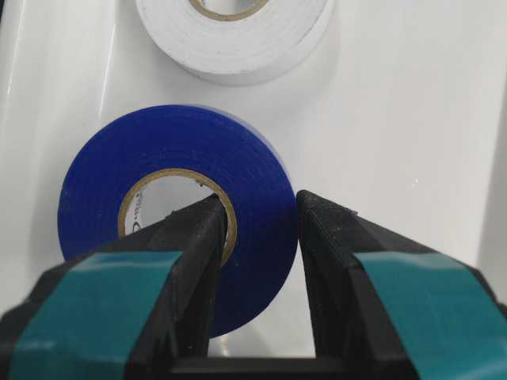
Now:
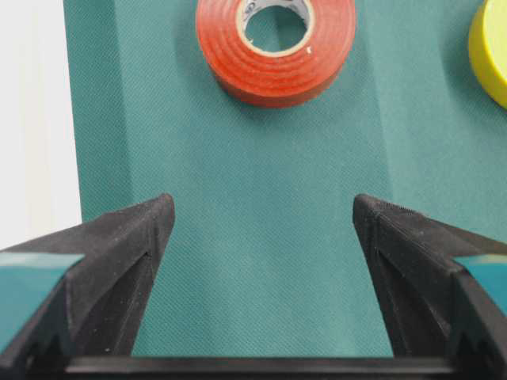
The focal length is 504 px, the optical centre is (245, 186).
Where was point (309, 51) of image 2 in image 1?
out of view
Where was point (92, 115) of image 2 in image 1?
out of view
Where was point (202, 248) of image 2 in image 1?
out of view
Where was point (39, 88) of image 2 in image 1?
out of view
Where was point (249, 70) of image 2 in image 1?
out of view
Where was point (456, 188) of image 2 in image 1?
out of view
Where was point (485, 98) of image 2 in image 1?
out of view
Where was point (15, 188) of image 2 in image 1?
[475, 211]
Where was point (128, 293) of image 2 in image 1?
on the gripper
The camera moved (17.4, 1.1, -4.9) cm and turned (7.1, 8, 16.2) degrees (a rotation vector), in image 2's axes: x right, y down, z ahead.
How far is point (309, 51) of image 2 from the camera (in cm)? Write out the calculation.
In image 1: out of view, so can't triangulate
Depth by eye ≈ 23.0 cm
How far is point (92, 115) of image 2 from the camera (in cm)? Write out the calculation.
In image 1: out of view, so can't triangulate
Depth by eye ≈ 24.9 cm
